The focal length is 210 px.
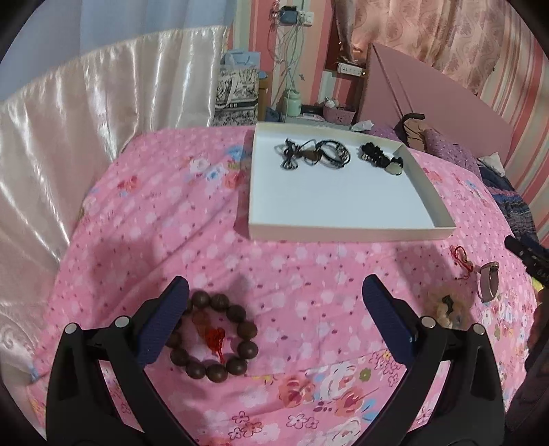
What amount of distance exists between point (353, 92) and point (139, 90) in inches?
48.81

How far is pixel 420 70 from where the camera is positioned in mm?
851

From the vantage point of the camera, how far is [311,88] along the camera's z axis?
1110 millimetres

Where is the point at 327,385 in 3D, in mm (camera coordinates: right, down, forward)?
(52, 162, 155)

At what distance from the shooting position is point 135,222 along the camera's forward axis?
0.241m

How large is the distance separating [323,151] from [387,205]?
146mm

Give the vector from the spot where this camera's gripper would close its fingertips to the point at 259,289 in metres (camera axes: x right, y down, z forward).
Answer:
(-0.015, 0.040, 0.087)

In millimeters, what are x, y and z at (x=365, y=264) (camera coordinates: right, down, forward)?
(116, 57, 246)

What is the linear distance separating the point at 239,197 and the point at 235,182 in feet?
0.101

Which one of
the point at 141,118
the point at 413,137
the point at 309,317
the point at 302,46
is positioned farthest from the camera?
the point at 413,137

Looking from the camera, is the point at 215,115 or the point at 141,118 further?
the point at 215,115

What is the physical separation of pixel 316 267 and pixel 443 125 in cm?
162.9

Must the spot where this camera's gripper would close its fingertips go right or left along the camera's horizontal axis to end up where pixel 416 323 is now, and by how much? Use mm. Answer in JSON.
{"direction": "right", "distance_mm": 57}

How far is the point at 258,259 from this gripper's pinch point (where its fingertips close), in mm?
112

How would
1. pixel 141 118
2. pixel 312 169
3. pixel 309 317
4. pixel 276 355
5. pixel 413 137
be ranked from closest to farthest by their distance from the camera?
pixel 276 355, pixel 309 317, pixel 312 169, pixel 141 118, pixel 413 137

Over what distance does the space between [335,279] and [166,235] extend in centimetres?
20.5

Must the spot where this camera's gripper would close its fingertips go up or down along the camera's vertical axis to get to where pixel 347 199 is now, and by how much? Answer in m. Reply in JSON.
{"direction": "up", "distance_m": 0.064}

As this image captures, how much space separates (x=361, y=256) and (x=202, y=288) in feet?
0.640

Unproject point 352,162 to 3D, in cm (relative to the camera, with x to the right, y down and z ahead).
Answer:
(15.0, -10.8, 37.7)

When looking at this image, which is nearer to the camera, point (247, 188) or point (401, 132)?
point (247, 188)

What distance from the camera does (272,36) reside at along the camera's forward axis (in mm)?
860

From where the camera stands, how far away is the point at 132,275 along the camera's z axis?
194mm

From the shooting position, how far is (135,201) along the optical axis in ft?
0.865

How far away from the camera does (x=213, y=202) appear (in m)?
0.275

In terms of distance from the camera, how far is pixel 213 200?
0.908ft

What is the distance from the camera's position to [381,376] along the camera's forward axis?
0.515ft

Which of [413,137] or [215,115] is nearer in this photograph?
[215,115]
